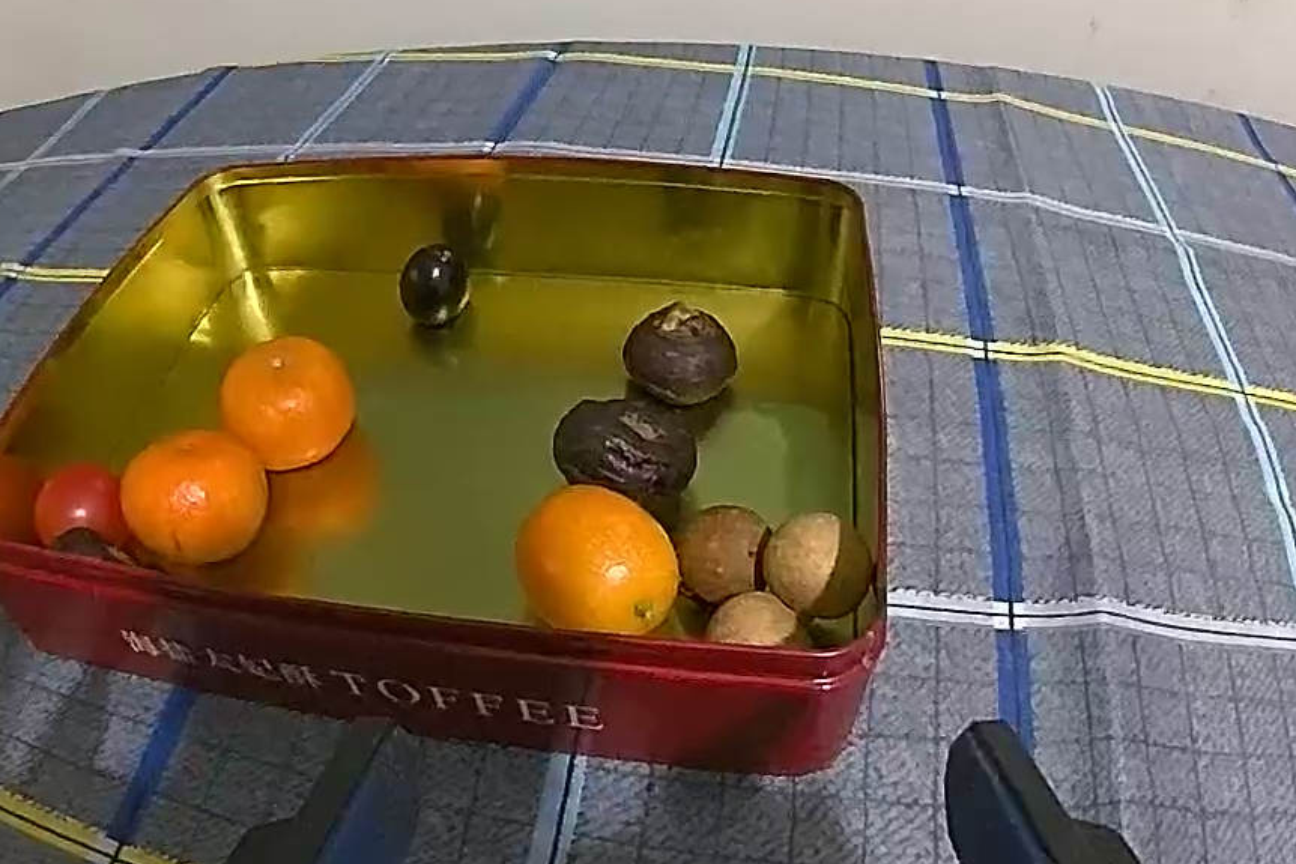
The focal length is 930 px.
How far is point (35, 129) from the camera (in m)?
0.46
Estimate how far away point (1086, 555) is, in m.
0.24
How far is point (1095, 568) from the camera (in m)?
0.24
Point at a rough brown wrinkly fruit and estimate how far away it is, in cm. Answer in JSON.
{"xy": [681, 352], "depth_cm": 26.9}
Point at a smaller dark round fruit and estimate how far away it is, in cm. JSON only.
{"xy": [430, 277], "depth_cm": 29.4}
